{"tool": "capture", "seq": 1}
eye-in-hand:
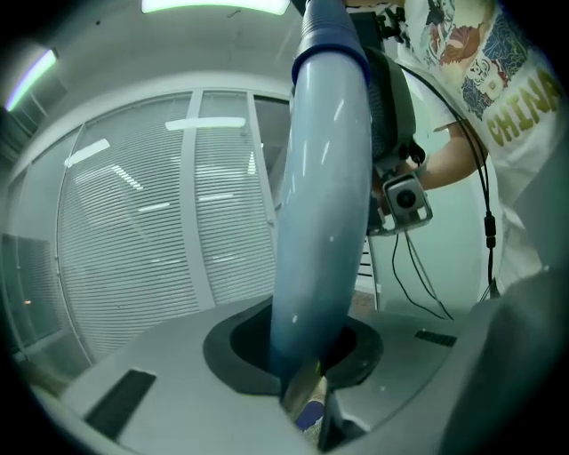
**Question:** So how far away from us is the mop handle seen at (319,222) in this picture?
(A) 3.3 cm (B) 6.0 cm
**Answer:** B

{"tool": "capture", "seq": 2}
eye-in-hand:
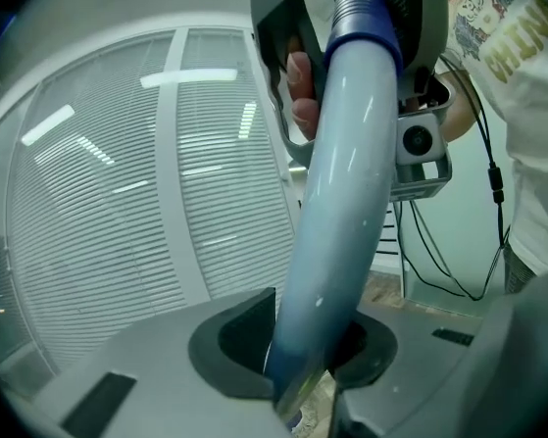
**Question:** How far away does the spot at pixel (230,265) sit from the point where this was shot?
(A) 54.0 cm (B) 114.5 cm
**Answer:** A

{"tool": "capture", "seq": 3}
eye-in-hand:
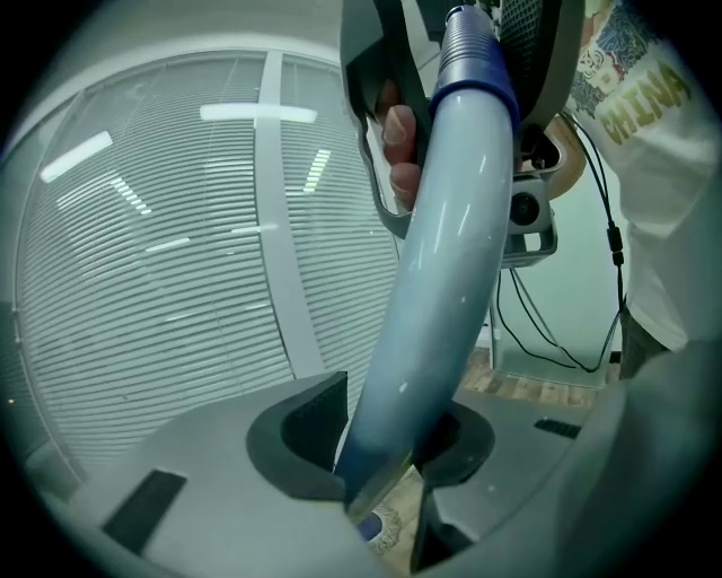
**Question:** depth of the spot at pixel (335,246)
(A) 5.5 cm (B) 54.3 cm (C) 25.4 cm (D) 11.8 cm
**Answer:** B

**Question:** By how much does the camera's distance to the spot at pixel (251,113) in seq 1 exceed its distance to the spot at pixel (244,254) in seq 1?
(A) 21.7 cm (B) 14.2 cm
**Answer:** B

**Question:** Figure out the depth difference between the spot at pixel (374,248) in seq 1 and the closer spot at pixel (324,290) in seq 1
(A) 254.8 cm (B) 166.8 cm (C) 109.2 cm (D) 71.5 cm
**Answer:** C

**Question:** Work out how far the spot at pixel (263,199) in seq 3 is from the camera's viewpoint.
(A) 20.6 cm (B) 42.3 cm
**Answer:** B

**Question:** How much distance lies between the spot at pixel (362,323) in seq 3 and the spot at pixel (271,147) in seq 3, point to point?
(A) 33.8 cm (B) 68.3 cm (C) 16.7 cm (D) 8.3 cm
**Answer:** B

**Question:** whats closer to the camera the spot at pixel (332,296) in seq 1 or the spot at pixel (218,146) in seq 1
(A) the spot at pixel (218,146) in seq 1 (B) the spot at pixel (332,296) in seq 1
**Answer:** B

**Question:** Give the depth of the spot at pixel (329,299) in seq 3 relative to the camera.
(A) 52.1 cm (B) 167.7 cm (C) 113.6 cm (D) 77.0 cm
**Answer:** A

